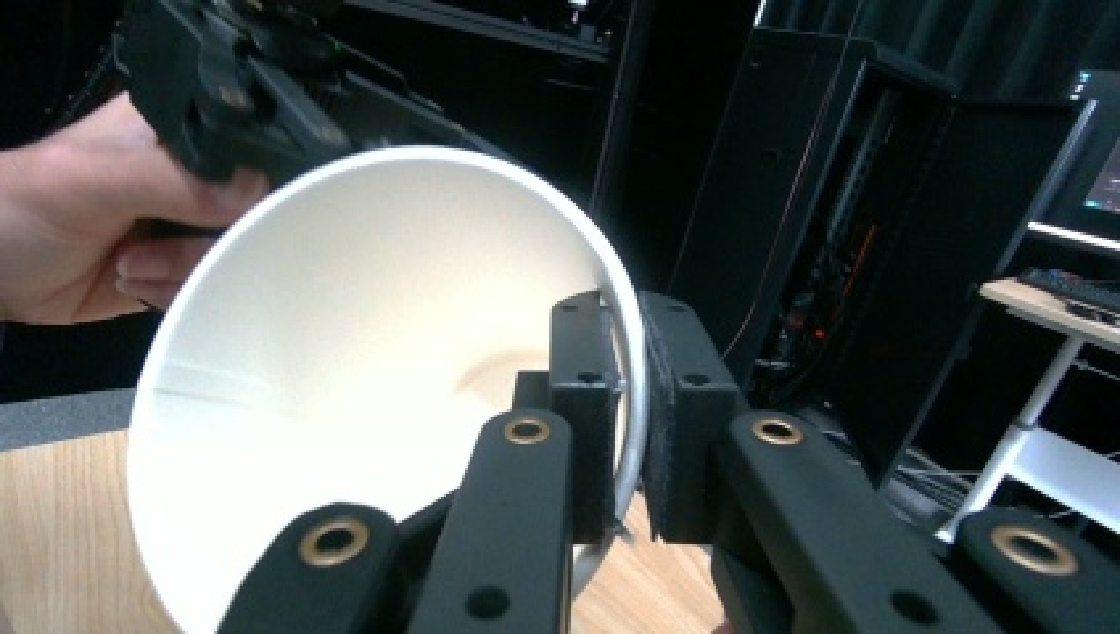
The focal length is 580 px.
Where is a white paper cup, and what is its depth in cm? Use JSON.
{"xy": [355, 326], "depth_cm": 12.9}
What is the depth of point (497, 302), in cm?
13.6
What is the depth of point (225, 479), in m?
0.099
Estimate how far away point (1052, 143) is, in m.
1.210
